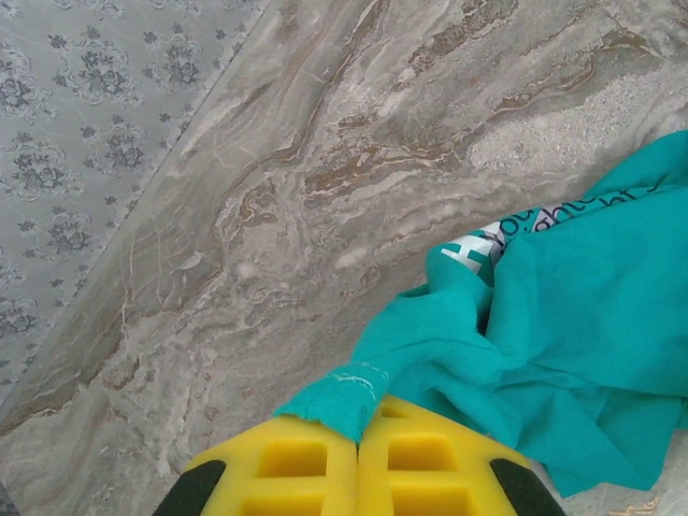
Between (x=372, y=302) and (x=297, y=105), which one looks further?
(x=297, y=105)

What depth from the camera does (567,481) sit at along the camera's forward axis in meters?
0.281

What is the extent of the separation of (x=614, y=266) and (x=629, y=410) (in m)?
0.094

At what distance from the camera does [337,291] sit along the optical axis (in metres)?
0.385

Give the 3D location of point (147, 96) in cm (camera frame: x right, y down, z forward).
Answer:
(-22.0, -17.7, 45.7)

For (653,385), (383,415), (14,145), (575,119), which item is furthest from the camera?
(14,145)

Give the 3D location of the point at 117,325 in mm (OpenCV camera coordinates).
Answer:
(-257, 74, 464)

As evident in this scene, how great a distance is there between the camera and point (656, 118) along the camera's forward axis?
326 millimetres

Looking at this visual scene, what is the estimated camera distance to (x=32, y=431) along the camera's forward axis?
1.550 ft

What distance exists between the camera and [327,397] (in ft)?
0.251

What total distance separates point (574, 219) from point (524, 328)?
89 millimetres

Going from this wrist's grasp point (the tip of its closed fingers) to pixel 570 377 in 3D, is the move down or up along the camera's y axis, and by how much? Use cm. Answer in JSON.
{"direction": "down", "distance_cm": 4.1}

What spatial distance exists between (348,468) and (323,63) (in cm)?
45.2

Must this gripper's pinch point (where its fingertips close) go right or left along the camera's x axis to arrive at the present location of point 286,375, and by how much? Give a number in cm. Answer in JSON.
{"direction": "left", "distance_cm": 5.8}

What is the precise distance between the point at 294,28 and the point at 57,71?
240 millimetres

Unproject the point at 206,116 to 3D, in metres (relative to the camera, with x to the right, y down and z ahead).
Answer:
(-0.165, -0.164, 0.486)

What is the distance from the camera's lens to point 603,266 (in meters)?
0.275

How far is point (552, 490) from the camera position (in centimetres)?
29.3

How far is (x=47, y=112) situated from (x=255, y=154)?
0.194 metres

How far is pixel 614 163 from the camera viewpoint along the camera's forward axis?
32.9 centimetres

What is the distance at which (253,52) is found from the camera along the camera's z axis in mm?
482

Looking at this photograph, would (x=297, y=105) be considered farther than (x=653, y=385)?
Yes

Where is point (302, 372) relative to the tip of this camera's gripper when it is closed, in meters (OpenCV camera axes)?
(-0.043, 0.067, 0.286)

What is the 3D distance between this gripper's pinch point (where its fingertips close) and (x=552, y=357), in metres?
0.219

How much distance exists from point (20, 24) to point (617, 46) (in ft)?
1.623

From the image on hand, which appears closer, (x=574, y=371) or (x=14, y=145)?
(x=574, y=371)

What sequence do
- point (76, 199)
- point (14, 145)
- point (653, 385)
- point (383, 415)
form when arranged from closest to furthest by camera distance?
1. point (383, 415)
2. point (653, 385)
3. point (14, 145)
4. point (76, 199)
